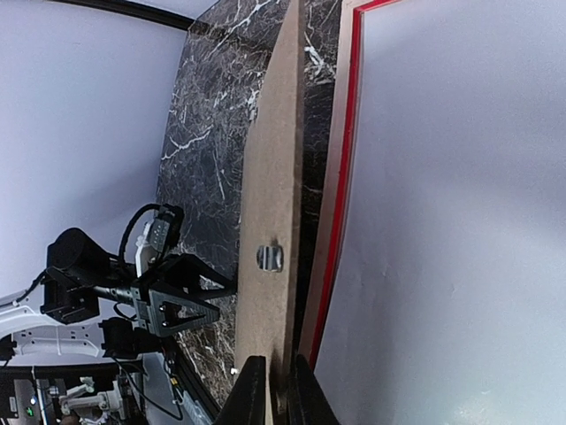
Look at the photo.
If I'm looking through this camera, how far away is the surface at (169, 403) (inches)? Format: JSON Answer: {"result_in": 23.9}
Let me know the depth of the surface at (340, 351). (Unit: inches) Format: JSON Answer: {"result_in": 9.3}
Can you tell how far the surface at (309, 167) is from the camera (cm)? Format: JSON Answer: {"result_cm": 28.7}
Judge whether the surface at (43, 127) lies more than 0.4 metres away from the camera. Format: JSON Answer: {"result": true}
